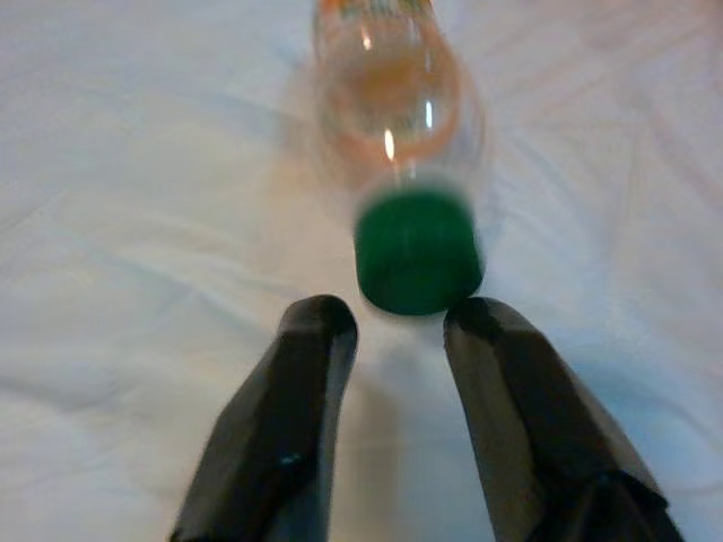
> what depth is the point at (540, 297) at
15.7 centimetres.
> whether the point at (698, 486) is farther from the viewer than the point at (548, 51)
No.
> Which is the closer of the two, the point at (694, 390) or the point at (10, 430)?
The point at (694, 390).
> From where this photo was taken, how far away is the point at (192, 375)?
16.8 centimetres.
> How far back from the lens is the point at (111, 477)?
15.7 centimetres.
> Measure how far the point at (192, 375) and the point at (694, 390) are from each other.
16.5 centimetres.
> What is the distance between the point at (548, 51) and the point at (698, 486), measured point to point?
17.8 centimetres.
